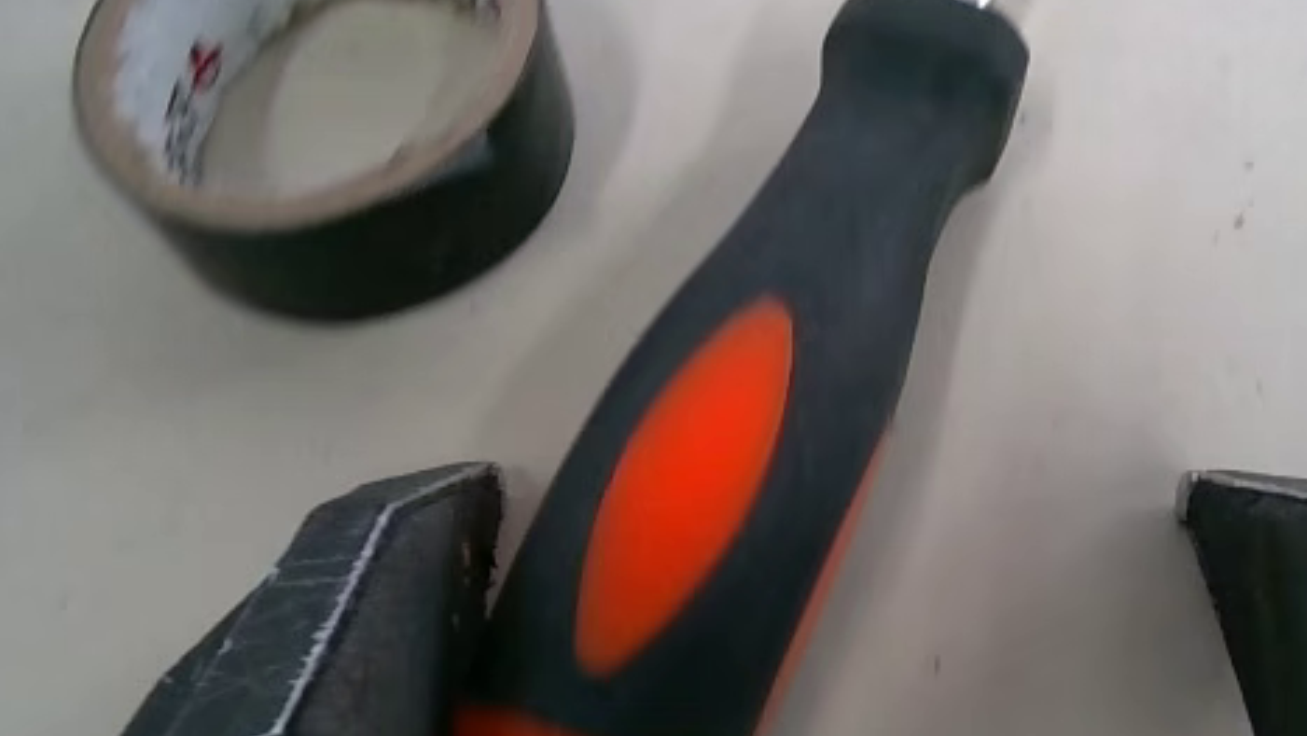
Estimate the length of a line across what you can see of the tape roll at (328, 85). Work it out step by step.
Real size ≈ 4.5 cm
Edge pixels: (89, 143), (549, 33)
Size in pixels = √((549 - 89)² + (143 - 33)²) = 473 px
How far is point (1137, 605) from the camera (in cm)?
10.2
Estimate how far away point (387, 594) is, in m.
0.07
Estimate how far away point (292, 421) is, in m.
0.11
